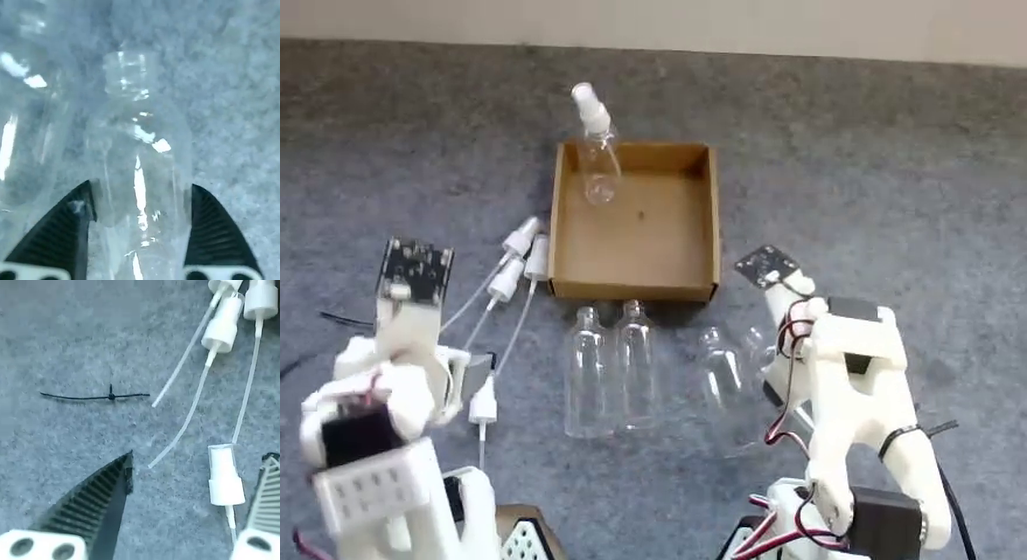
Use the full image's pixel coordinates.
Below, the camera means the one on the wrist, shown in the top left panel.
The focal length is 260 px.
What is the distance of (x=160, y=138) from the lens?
114 millimetres

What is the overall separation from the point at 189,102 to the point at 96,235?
79mm

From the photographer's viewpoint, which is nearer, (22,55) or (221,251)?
(221,251)

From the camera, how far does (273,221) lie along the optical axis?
0.14 metres

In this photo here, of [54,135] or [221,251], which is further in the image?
[54,135]

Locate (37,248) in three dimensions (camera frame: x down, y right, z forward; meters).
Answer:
(0.034, -0.032, 0.082)

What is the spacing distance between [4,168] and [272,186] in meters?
0.13

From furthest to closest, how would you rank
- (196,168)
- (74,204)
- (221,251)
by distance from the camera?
(196,168), (74,204), (221,251)

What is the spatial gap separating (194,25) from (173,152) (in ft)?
0.17

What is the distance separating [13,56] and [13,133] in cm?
3.5

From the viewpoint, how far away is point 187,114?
11.7 centimetres

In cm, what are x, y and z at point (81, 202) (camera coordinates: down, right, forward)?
(2.5, -2.3, 10.4)

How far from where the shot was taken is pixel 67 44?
0.11 m

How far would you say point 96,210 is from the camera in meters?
0.11

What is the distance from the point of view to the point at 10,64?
0.360ft

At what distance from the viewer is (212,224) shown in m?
0.09

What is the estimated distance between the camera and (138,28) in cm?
10.3
